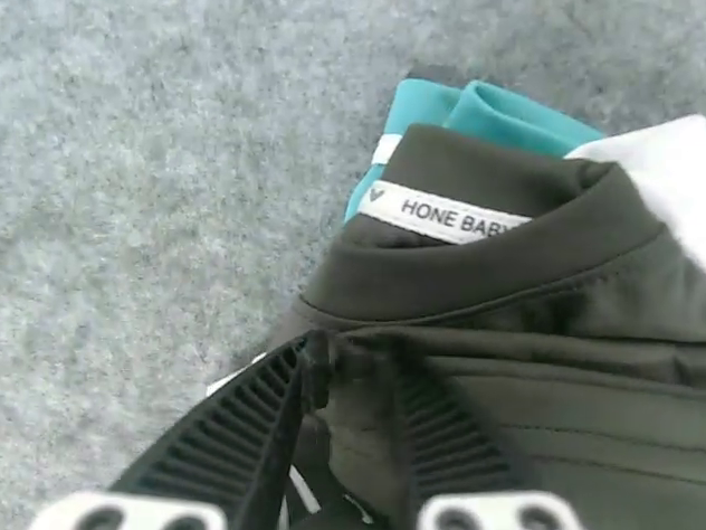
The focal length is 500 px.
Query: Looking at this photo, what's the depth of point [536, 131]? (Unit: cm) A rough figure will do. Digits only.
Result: 13
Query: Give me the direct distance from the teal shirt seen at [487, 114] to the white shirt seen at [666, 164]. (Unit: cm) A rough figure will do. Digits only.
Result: 5
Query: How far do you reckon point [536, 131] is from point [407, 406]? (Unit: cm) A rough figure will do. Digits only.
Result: 8
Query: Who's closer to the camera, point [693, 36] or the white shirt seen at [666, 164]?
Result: white shirt seen at [666, 164]
